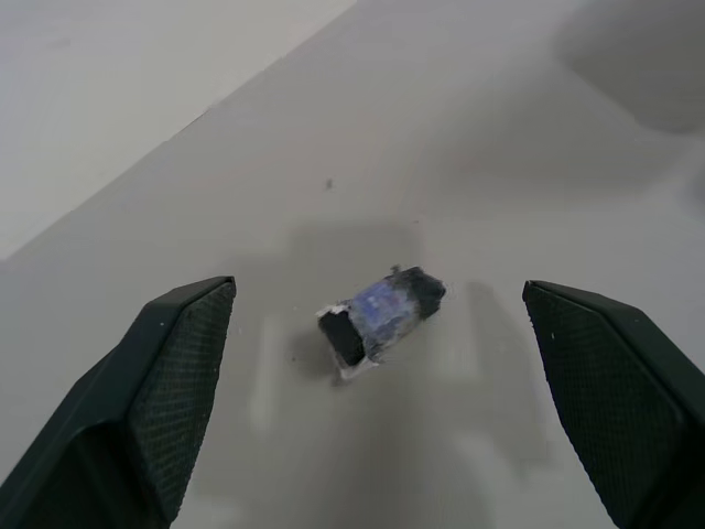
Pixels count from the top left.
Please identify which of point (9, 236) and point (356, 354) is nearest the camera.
point (356, 354)
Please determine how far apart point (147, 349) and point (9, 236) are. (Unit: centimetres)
23.5
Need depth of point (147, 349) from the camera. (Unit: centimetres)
6.6
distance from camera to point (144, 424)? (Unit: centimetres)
6.1
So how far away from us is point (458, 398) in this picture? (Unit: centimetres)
12.8
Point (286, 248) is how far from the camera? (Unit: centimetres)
17.5
